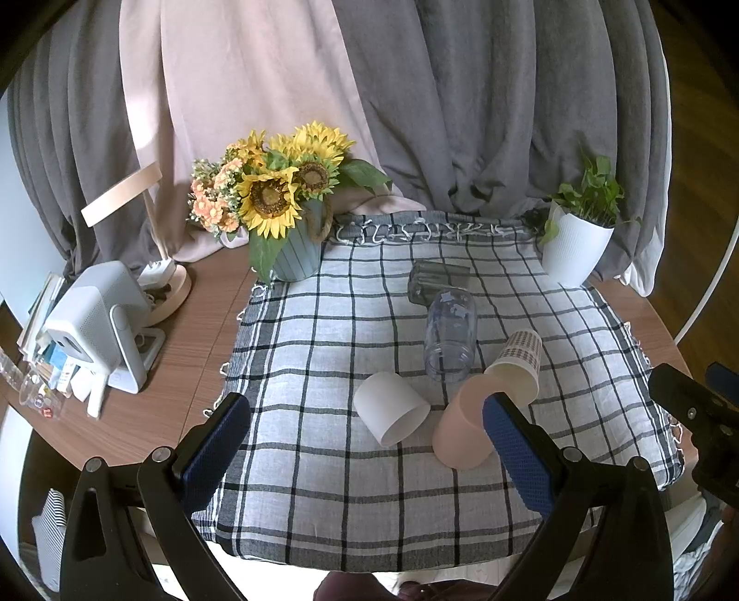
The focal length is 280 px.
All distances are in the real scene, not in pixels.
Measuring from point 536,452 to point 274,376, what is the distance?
0.359 m

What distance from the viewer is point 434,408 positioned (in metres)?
0.330

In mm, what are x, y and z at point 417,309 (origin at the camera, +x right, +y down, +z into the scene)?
(82, -7, 452)

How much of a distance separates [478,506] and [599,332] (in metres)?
0.375

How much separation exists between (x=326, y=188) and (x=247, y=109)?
0.284m

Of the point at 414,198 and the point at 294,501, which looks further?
the point at 414,198

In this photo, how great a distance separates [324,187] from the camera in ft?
1.129

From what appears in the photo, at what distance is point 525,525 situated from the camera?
20.9 centimetres

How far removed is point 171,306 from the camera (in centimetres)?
47.6

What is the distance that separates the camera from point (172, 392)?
1.181 ft

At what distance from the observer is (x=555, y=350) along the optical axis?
37.3 cm

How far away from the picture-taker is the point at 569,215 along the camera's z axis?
1.255 ft

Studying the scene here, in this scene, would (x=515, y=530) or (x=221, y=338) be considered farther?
(x=221, y=338)

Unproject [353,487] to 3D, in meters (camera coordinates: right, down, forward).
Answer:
(-0.014, 0.188, 0.269)

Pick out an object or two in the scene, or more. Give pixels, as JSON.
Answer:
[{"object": "clear bottle", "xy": [449, 333]}]

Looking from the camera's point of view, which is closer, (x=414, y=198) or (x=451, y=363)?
(x=451, y=363)

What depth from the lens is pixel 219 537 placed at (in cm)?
21.6

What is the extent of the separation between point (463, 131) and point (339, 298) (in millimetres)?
401
